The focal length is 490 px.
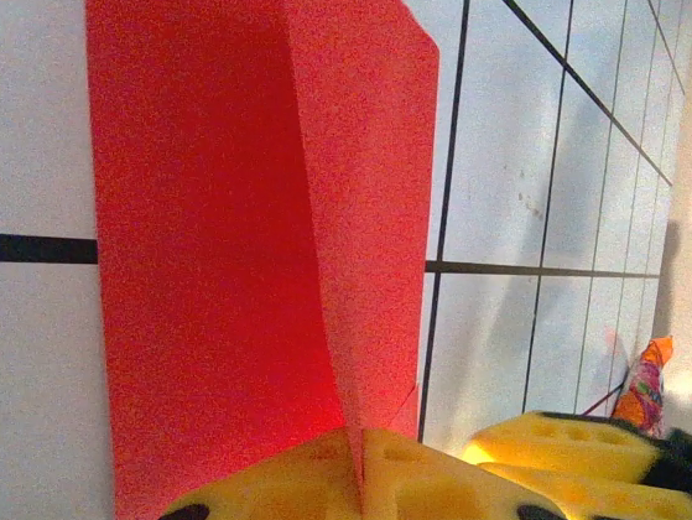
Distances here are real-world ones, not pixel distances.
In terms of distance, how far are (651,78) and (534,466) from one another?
36.2 centimetres

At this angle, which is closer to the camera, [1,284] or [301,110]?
[1,284]

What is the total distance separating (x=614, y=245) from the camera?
358mm

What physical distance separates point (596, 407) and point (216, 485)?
1.235 feet

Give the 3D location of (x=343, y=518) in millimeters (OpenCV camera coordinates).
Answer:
(0, 32, 60)

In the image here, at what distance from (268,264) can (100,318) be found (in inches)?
1.39

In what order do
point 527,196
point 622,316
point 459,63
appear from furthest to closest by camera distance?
1. point 622,316
2. point 527,196
3. point 459,63

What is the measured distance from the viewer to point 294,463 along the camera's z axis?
0.244ft

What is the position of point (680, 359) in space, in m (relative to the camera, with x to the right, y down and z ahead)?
(0.404, 0.120, 0.579)

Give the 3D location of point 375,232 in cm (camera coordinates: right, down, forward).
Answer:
(0.8, -0.7, 13.1)

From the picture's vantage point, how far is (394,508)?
0.206 ft

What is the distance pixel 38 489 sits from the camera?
76 mm

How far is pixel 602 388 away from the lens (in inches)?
14.83

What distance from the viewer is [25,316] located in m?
0.072

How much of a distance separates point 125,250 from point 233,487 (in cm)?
4.2

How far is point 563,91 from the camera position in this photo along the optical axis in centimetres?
23.8

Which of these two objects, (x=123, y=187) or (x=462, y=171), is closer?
(x=123, y=187)

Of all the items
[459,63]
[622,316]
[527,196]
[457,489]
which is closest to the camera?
[457,489]

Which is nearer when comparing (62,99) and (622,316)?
(62,99)

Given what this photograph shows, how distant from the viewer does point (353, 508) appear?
0.062 meters

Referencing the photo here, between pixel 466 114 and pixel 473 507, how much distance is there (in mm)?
134

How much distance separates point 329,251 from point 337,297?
0.012 metres

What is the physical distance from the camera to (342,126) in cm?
11.8
